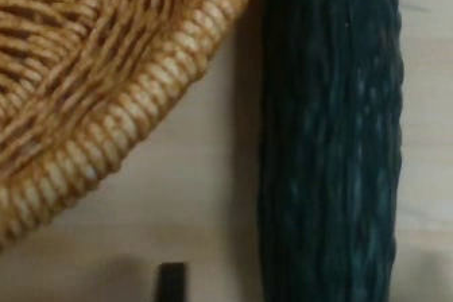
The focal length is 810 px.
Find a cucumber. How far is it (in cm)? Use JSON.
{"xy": [333, 146], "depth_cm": 19.5}
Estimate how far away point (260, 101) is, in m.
0.212
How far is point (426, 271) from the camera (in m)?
0.216
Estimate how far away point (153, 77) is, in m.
0.153
